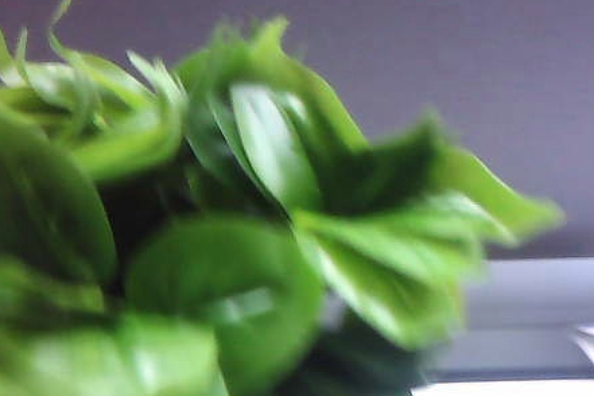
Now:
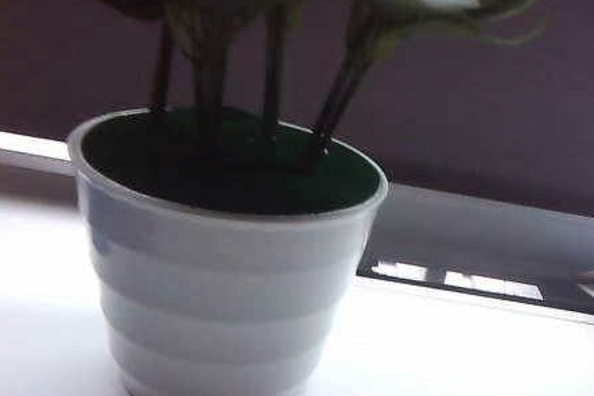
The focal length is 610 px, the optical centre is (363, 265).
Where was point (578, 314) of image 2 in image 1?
[574, 387]
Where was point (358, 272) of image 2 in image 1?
hidden
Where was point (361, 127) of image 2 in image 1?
hidden
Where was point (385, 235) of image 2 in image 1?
hidden
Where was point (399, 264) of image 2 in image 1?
hidden
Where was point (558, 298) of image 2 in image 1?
[553, 363]
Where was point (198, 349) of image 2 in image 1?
out of view
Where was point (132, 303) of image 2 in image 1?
out of view
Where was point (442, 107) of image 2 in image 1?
hidden
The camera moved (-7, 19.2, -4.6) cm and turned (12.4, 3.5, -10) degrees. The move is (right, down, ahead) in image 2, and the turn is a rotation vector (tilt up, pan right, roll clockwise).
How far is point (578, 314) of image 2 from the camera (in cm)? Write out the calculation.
In image 1: (574, 387)
Lens distortion: small
Corrected for the turn = (574, 387) rotated by (-12.4, -3.5, 10) degrees = (510, 563)
Disparity in y = 563 - 314 = 249 px
Pixels from centre = 563 - 265 = 298 px
Depth = (focal length × move down - pixels from centre × move ahead) / disparity = (610 × 19.2 - 298 × (-4.6)) / 249 = (11712 - (-1370.8)) / 249 = 13082.8 / 249 = 52.5 cm
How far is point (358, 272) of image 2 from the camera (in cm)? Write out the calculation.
In image 1: hidden, so can't triangulate
Depth by eye ≈ 52.6 cm
